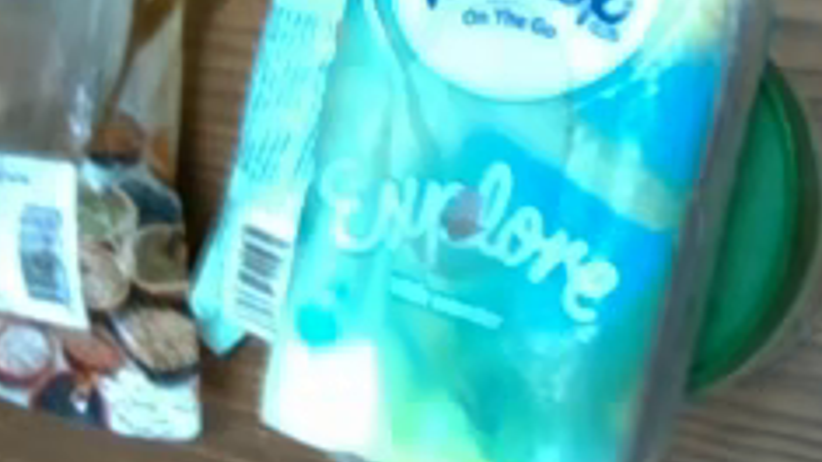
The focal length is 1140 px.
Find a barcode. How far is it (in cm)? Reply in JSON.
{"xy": [40, 218], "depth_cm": 26.3}
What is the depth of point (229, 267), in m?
0.26
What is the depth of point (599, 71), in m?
0.14
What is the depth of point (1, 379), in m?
0.28
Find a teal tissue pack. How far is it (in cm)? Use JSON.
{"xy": [554, 36], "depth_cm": 13.9}
